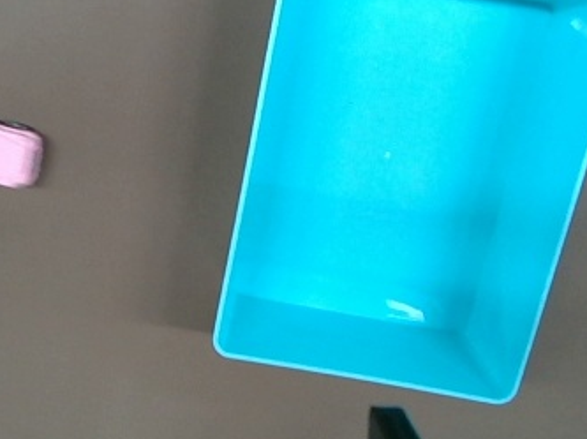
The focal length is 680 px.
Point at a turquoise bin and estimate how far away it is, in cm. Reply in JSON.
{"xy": [432, 97], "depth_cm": 57.5}
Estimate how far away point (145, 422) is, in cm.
66.1
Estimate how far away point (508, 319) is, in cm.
54.4
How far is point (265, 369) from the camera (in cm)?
64.2
